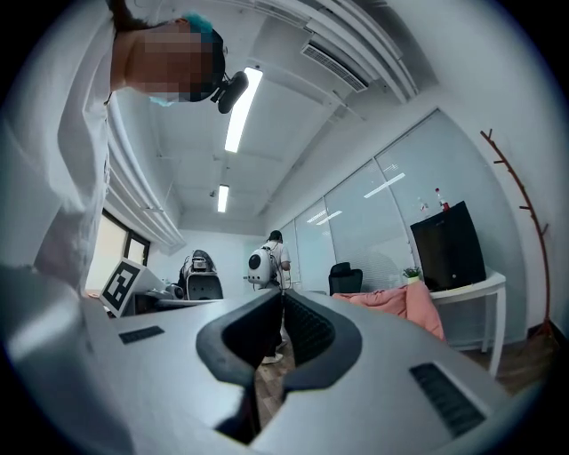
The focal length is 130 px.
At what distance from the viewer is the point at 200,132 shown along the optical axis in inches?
71.29

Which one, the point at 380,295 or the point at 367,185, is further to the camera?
the point at 367,185

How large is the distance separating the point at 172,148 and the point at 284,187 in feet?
9.64

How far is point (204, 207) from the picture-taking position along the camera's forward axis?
4.05 m

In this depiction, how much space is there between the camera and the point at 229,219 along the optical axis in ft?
15.05

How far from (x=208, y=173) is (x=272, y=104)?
2059 millimetres

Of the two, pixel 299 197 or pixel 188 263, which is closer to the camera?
pixel 188 263

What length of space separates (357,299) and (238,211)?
4792 millimetres

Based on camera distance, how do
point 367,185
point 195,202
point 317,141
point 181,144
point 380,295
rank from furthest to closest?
1. point 195,202
2. point 317,141
3. point 181,144
4. point 367,185
5. point 380,295

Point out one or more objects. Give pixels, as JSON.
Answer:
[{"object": "pink armchair", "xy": [401, 304]}]

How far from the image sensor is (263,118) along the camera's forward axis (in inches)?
74.84

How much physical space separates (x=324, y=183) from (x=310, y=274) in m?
1.75

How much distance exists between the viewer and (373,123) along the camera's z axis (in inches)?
57.33

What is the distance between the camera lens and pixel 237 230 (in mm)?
4561

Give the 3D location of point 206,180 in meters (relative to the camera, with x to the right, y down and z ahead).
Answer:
(-1.979, -1.059, 2.955)

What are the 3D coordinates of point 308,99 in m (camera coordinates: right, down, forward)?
(0.360, -1.962, 1.656)

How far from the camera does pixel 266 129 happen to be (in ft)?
6.91

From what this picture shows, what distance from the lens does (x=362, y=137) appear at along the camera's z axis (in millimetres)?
1656
